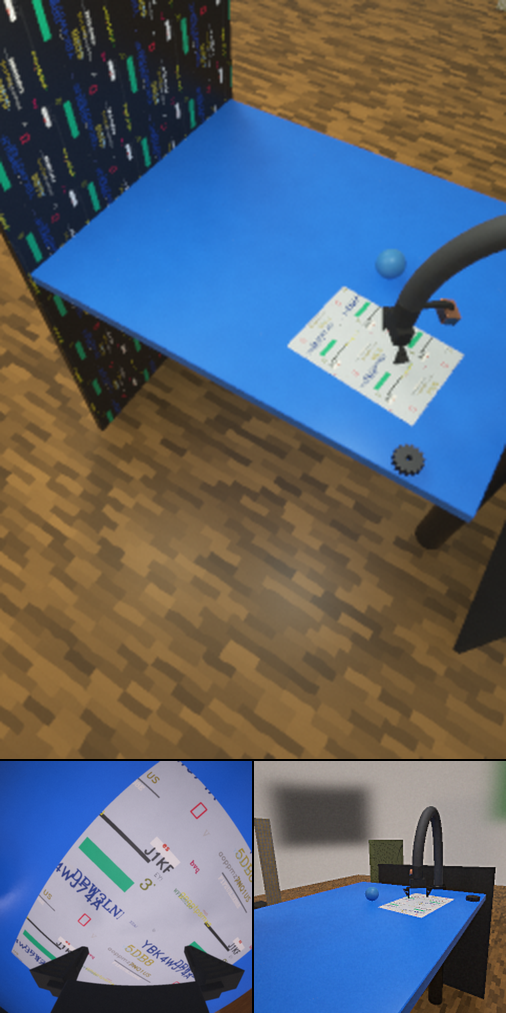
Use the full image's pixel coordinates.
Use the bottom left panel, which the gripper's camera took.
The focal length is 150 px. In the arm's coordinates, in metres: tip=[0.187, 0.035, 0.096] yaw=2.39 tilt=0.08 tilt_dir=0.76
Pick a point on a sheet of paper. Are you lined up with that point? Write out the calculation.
Sheet of paper: at (151, 887)
Going straight down, the gripper lands at: (136, 938)
Offset right in the picture ≈ 0.013 m
Offset up in the picture ≈ 0.048 m
Picture right, in the arm's axes = (cos(yaw), sin(yaw)) = (cos(2.39), sin(2.39)) = (-0.731, 0.683)
Picture up, in the arm's axes = (-sin(yaw), cos(yaw)) = (-0.683, -0.731)
Move = offset right × picture right + offset up × picture up = 0.013 × (-0.731, 0.683) + 0.048 × (-0.683, -0.731) = (-0.042, -0.026) m
Target = tip + move = (0.187, 0.035) + (-0.042, -0.026) = (0.145, 0.009) m
Distance to move = √((-0.042)² + (-0.026)²) = 0.049 m
Lined up (within 0.02 m)? 0.049 ≥ 0.02, so no
